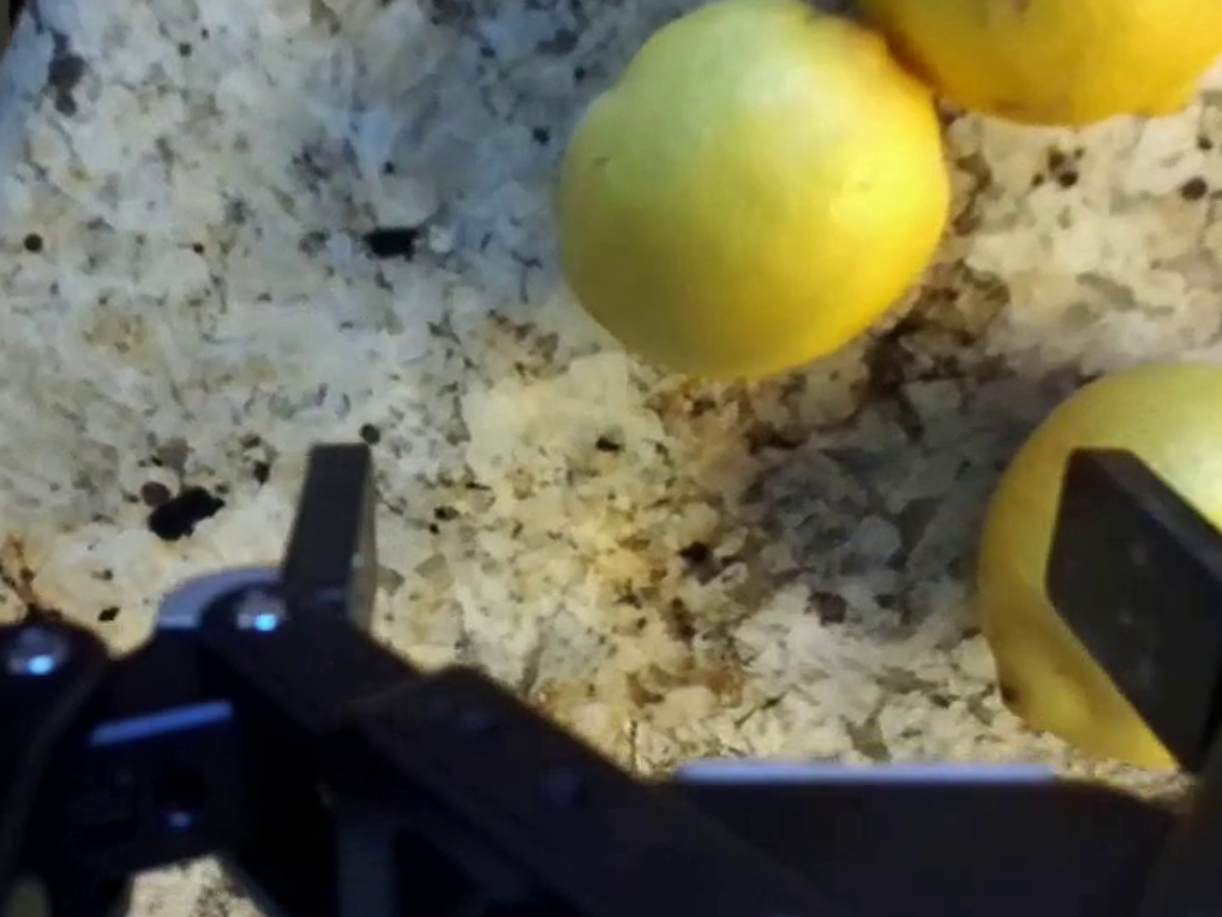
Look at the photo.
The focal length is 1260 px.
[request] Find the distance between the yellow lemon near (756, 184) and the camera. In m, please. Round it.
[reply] 0.19 m.
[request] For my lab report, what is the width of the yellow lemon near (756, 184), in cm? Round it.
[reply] 6 cm.
